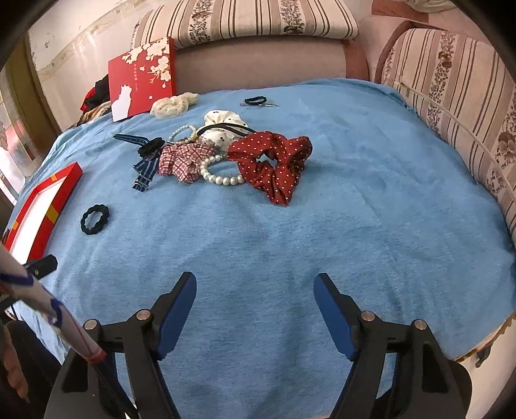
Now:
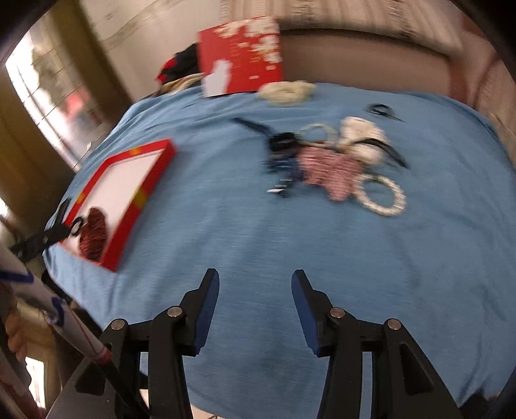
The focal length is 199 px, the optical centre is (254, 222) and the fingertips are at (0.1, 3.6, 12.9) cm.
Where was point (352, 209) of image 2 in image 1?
[200, 187]
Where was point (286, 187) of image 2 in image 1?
[139, 181]
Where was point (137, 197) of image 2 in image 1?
[50, 212]
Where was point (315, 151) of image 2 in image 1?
[172, 147]
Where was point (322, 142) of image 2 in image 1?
[185, 139]
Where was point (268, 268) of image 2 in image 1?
[122, 246]
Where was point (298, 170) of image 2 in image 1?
[157, 166]
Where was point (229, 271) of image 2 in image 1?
[98, 254]
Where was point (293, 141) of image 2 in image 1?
[157, 143]
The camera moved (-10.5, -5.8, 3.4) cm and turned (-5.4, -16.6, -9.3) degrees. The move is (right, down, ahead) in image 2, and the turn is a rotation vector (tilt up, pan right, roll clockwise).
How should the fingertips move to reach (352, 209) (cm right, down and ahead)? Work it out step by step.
Same point in image 1: (200, 187)
Lens distortion: too large to triangulate
Depth by eye ≈ 20.9 cm
Right of the camera ≈ 11.3 cm
Down from the camera ≈ -1.5 cm
Offset = (right, down, depth) − fingertips = (11.3, -1.5, 20.9) − (0.1, 3.6, 12.9) = (11.2, -5.1, 8.0) cm
If I closed now, would that point be between the fingertips? no
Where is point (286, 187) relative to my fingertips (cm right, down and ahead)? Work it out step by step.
Same point in image 1: (139, 181)
Lens distortion: too large to triangulate
Depth by eye ≈ 23.1 cm
Right of the camera = (x − centre x) × depth / focal length = (286 − 254) × 23.1 / 199 = 3.7 cm
Down from the camera = (y − centre y) × depth / focal length = (187 − 222) × 23.1 / 199 = -4.1 cm
Offset = (right, down, depth) − fingertips = (3.7, -4.1, 23.1) − (0.1, 3.6, 12.9) = (3.6, -7.7, 10.2) cm
If I closed now, would that point be between the fingertips? no
